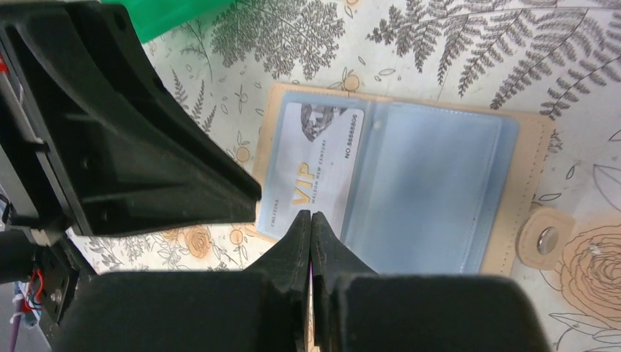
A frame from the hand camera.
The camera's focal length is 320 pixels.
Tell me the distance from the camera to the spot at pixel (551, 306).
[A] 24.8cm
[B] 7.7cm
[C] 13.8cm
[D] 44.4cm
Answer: [C]
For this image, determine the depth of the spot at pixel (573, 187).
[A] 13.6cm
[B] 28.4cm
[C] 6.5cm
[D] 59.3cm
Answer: [A]
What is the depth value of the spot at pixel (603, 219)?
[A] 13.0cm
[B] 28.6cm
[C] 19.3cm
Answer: [A]
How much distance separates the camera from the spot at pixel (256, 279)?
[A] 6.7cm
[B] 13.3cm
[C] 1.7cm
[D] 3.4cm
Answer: [D]
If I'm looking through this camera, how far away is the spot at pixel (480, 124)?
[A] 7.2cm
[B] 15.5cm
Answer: [B]
